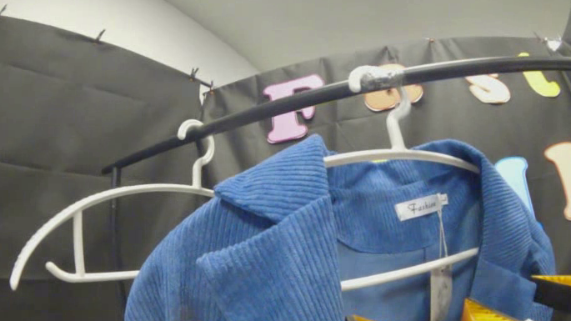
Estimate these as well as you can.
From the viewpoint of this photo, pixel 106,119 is 33.5 inches away.
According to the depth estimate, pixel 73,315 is 19.2 inches from the camera.
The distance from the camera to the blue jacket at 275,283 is 4.3 inches.
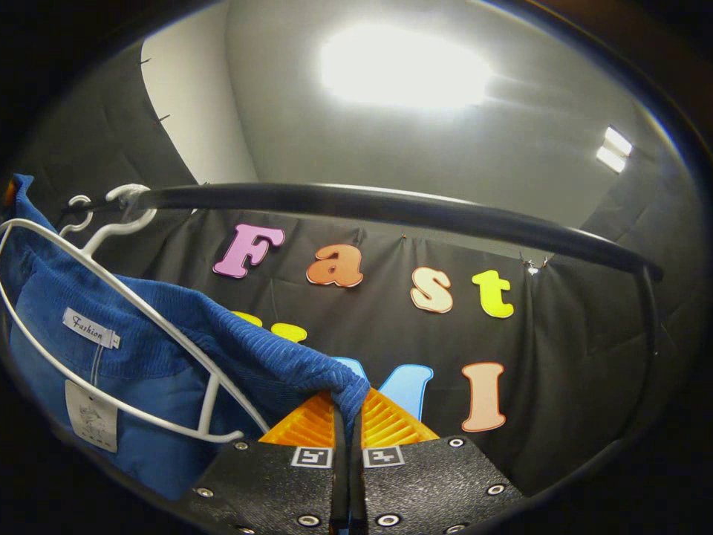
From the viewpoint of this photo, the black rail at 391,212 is 4.1 inches away.
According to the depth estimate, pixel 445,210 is 3.9 inches from the camera.
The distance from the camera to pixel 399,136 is 60.3 inches.
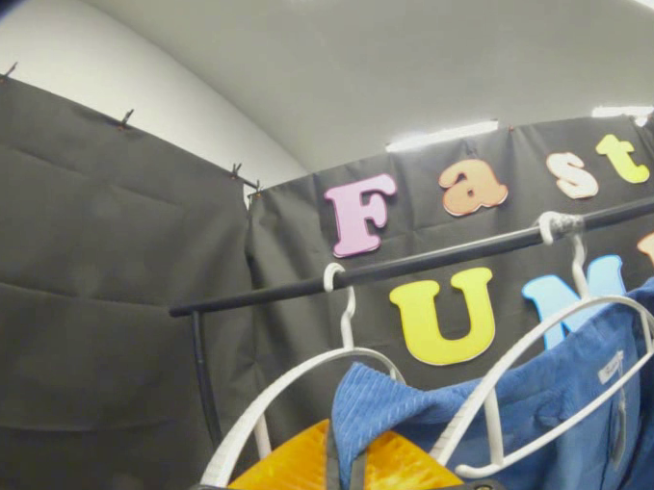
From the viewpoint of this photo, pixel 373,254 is 40.6 inches away.
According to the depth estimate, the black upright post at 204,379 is 13.9 inches from the camera.
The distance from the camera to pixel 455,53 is 65.8 inches.
